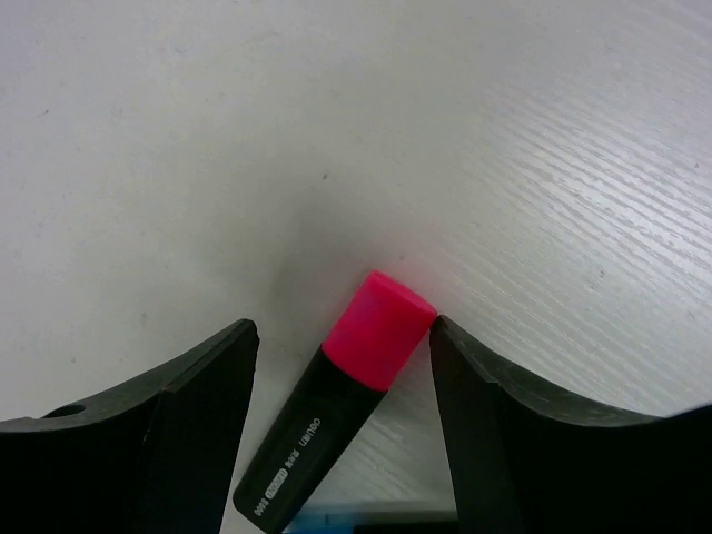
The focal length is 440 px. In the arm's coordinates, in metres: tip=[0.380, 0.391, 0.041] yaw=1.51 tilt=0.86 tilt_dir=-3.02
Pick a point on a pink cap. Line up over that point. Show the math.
Pink cap: pixel (379, 332)
Going straight down, the gripper lands at: (342, 327)
Gap right in the picture ≈ 0.013 m
Gap up in the picture ≈ 0.000 m
Picture right, in the arm's axes = (cos(yaw), sin(yaw)) = (cos(1.51), sin(1.51)) = (0.061, 0.998)
Picture up, in the arm's axes = (-sin(yaw), cos(yaw)) = (-0.998, 0.061)
Move = gap right · picture right + gap up · picture up = 0.013 · (0.061, 0.998) + 0.000 · (-0.998, 0.061) = (0.001, 0.013) m
Goal = tip + move = (0.380, 0.391) + (0.001, 0.013) = (0.381, 0.404) m
Length of the move = √(0.001² + 0.013²) = 0.013 m
Lined up before moving (within 0.02 m)? 0.013 < 0.02, so yes
